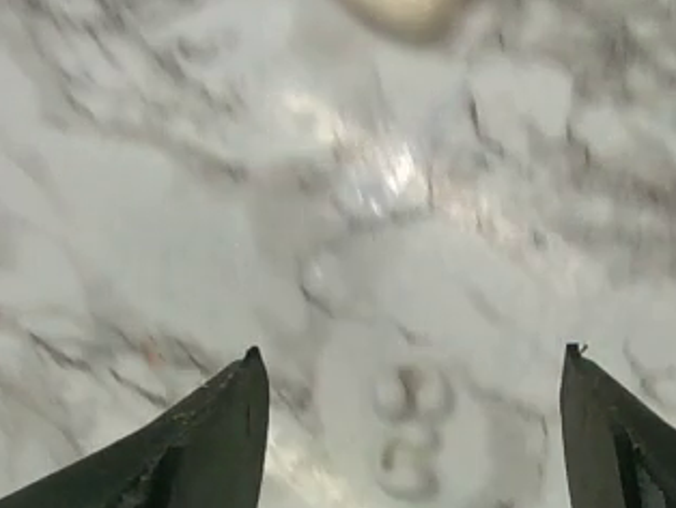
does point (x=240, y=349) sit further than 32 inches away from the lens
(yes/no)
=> no
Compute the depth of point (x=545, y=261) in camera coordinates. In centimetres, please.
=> Looks like 30.7 centimetres.
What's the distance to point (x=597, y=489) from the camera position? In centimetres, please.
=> About 11.3 centimetres.
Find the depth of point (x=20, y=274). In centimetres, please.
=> Looks like 37.6 centimetres.
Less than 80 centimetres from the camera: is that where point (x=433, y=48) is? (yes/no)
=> yes
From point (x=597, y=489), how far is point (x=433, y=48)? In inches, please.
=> It's about 9.9 inches.
